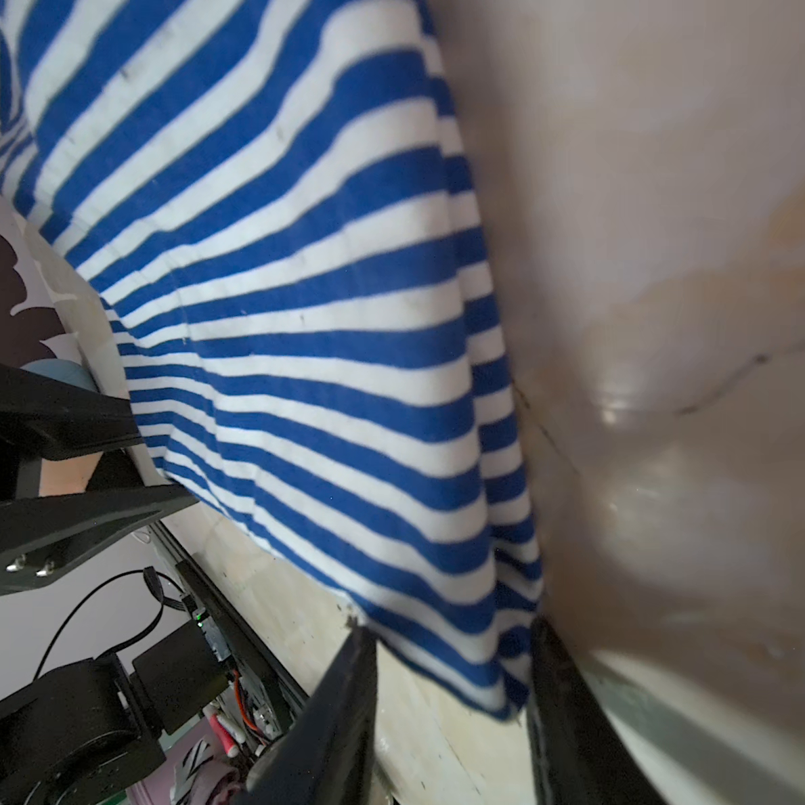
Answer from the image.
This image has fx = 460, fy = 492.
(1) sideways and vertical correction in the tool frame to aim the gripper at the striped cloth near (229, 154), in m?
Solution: left by 0.035 m, up by 0.087 m
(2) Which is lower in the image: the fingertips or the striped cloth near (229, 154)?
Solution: the fingertips
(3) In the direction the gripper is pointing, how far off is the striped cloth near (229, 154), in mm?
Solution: ~14 mm
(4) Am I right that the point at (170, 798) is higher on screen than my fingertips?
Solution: no
